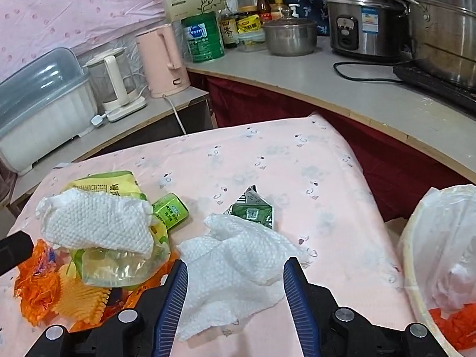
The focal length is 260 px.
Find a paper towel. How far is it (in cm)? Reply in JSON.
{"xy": [234, 264], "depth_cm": 20.1}
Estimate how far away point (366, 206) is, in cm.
27.8
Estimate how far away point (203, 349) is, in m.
0.202
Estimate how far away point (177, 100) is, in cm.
74.7
